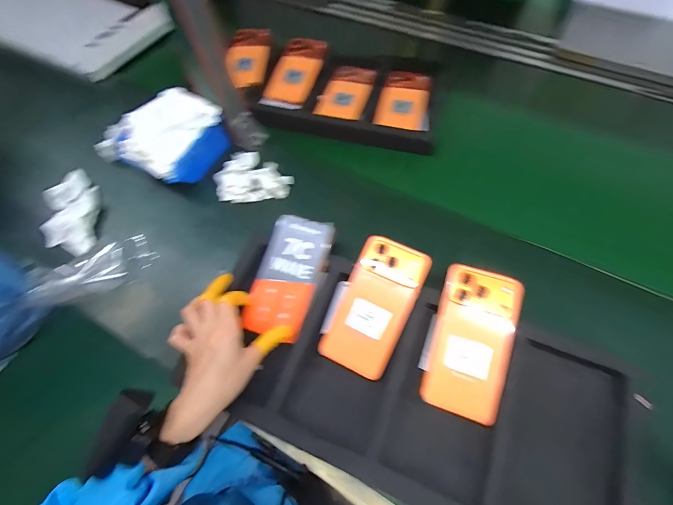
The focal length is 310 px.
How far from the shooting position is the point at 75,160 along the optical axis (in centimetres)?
68.9

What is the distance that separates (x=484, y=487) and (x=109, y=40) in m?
0.951

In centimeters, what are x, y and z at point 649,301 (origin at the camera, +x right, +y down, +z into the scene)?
(35.2, 5.5, 35.3)

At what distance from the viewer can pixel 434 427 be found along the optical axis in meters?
0.338

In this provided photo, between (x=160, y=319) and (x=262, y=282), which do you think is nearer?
(x=262, y=282)

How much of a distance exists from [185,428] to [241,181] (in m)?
0.351

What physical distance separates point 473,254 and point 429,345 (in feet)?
0.529

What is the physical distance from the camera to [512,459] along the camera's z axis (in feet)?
1.036

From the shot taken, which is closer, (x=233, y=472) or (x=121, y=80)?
(x=233, y=472)

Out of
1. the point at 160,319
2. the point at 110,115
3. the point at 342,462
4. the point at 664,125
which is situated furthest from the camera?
the point at 664,125

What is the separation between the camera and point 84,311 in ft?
1.425

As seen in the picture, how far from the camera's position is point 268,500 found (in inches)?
14.64

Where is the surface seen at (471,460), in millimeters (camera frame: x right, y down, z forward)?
(139, 213, 322)

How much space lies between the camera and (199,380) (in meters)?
0.316

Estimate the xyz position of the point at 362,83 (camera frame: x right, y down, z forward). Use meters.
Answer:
(0.049, -0.322, 0.597)

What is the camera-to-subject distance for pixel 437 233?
456mm

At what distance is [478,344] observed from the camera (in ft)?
1.164

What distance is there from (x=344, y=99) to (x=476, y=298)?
0.426m

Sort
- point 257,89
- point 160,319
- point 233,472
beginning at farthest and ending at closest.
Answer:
point 257,89, point 160,319, point 233,472

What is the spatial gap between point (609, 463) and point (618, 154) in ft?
3.883

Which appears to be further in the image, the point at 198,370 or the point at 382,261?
the point at 382,261

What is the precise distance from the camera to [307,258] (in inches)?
16.15

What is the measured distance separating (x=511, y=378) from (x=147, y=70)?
2.906 feet
